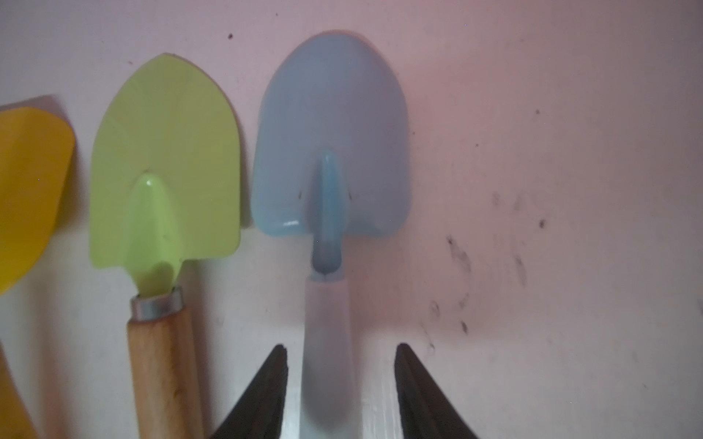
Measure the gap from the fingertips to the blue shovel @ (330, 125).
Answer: Something like 85mm.
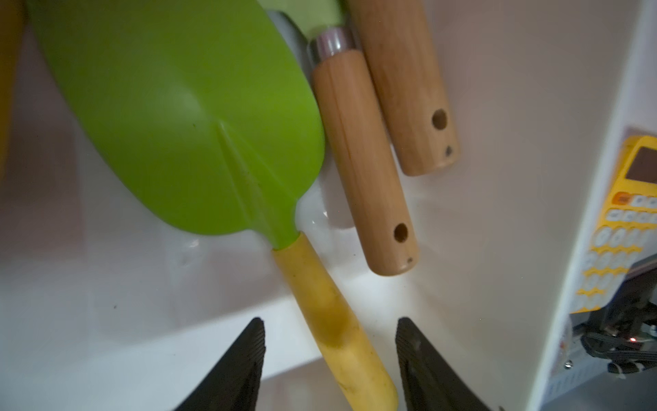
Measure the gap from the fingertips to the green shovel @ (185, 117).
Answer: Something like 94mm.
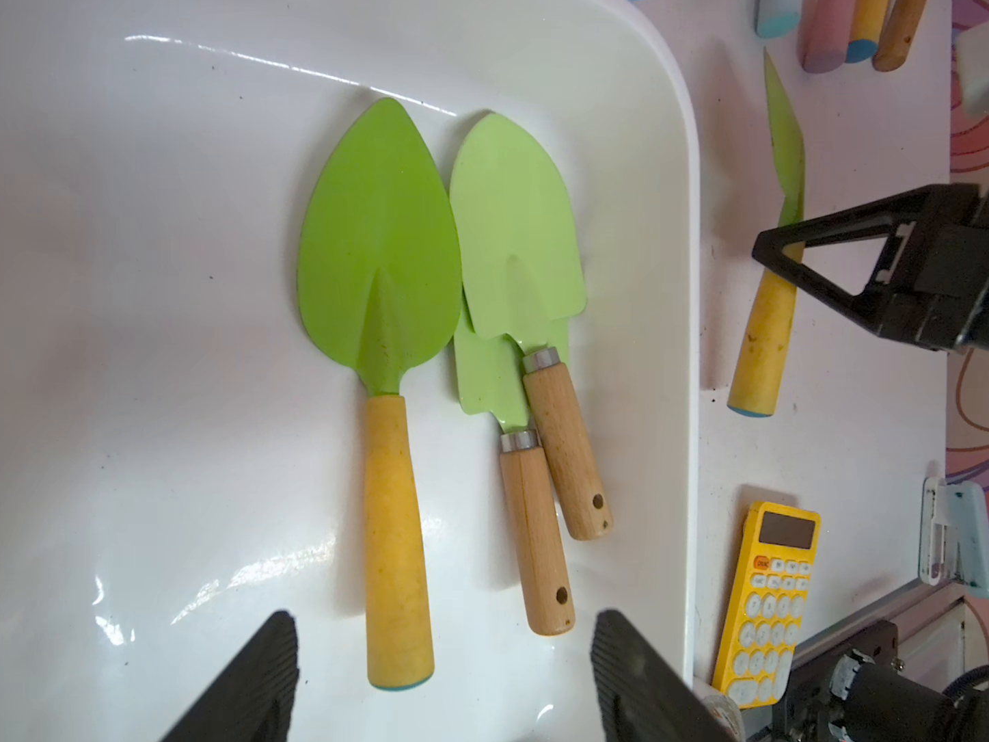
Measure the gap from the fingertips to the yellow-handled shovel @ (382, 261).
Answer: Something like 140mm.
